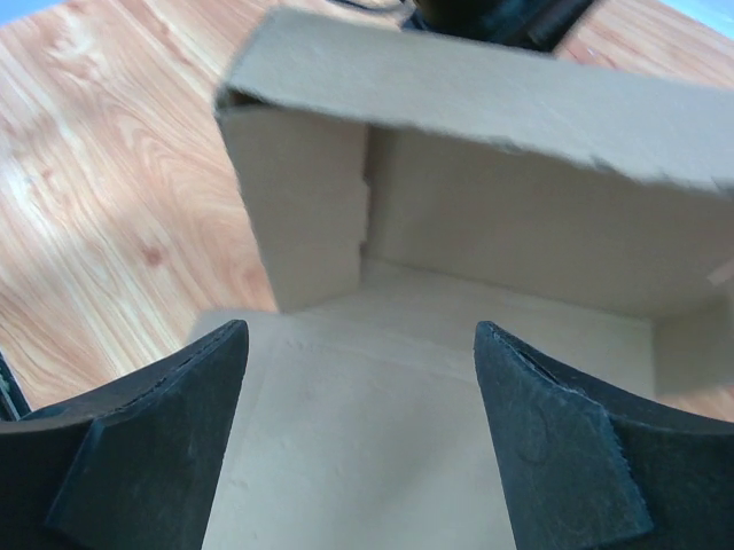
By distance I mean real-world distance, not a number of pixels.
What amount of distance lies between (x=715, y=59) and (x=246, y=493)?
0.58m

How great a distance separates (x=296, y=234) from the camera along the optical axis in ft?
0.77

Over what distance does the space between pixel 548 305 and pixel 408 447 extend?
14.4 centimetres

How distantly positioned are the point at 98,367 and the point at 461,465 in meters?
0.24

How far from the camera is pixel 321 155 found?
19.2 centimetres

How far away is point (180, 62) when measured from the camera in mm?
433

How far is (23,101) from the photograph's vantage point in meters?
0.41

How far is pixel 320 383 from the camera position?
29.4cm

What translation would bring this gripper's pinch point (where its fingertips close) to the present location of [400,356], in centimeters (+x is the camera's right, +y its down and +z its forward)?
(3.1, 3.8, 15.4)

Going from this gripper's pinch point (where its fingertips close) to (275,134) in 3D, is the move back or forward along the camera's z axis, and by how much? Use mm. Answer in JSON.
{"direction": "forward", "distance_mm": 24}

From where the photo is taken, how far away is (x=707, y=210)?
0.21 m

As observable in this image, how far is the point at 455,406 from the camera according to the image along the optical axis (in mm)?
289

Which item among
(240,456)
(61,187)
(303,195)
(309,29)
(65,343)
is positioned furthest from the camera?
(61,187)

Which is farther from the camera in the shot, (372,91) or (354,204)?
(354,204)

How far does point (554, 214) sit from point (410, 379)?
0.452ft

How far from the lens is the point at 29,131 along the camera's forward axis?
0.39 metres

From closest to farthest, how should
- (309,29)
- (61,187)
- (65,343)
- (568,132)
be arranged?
(568,132) < (309,29) < (65,343) < (61,187)

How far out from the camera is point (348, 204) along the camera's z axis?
9.08 inches

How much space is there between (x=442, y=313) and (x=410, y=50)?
0.19 metres

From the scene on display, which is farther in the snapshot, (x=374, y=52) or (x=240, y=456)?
(x=240, y=456)

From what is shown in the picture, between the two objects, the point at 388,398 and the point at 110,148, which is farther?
the point at 110,148

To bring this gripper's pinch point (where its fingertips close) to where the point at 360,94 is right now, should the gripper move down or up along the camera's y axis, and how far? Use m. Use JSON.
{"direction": "up", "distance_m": 0.081}

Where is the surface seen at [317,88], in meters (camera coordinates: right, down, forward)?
(-0.016, -0.064, 0.155)

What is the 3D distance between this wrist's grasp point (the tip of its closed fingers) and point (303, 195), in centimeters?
8.5

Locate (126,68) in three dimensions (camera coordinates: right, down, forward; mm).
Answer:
(-230, -198, 428)

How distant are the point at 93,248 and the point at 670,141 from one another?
363 mm

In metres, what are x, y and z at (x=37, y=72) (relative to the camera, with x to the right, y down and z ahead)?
(-0.313, -0.191, 0.423)
